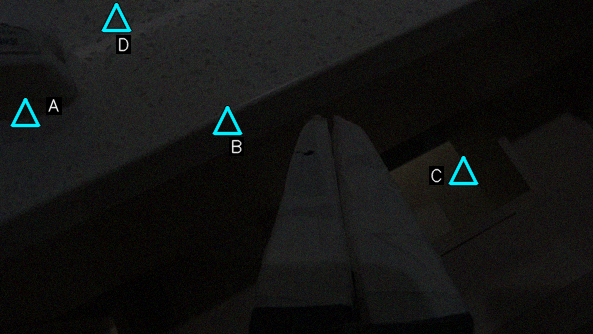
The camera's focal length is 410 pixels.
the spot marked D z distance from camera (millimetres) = 200
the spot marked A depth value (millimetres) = 184
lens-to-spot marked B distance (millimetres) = 187
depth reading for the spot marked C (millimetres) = 803
